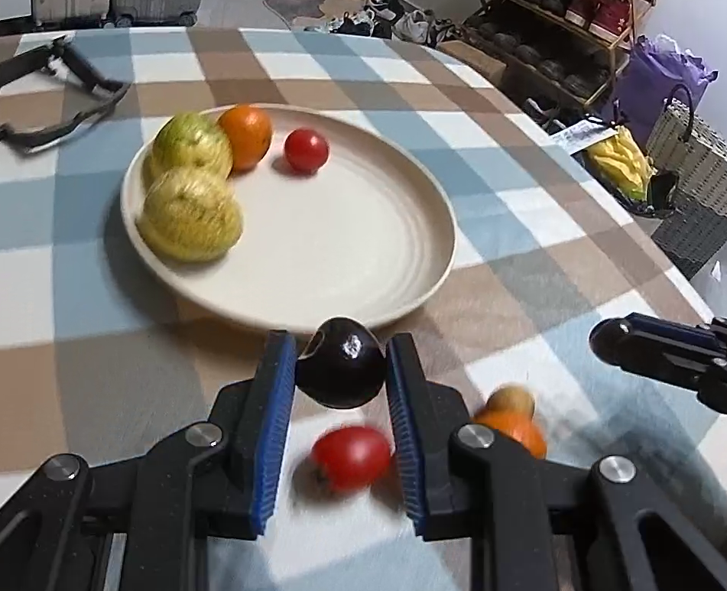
Determine whether the black strap at (40, 96) is located at a distance greater than 10cm from the camera. Yes.
Which sits in front relative to the camera, the small tomato at (306, 148) or the spot at pixel (566, 485)? The spot at pixel (566, 485).
From this vantage point, how far off is the dark plum? About 12.7cm.
Find a cream plate. Give the pixel, then the depth in cm. (414, 295), 25.2cm
